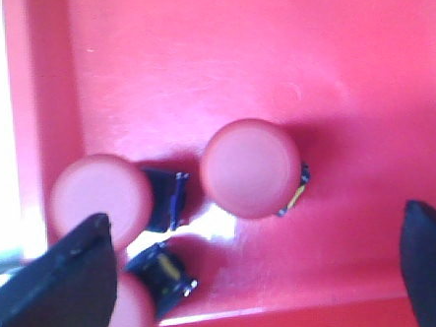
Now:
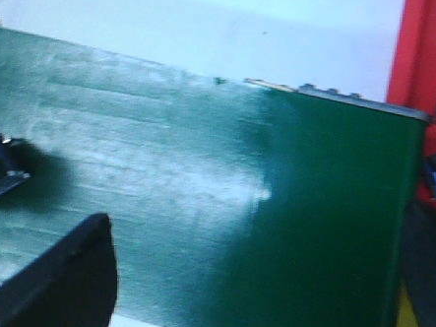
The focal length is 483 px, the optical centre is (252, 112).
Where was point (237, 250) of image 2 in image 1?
out of view
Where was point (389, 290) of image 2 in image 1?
out of view
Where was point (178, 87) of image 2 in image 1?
out of view
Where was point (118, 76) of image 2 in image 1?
out of view
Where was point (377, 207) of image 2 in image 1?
out of view
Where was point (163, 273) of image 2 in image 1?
out of view
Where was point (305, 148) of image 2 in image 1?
out of view
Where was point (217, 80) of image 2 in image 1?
out of view
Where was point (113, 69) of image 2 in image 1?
out of view
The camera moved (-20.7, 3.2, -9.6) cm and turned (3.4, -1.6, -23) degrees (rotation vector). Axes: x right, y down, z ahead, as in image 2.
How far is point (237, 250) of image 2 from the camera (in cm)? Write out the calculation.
Match in image 1: out of view, so can't triangulate
Depth ≈ 27.3 cm
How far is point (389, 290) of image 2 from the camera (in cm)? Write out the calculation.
Match in image 1: out of view, so can't triangulate
Depth ≈ 26.6 cm
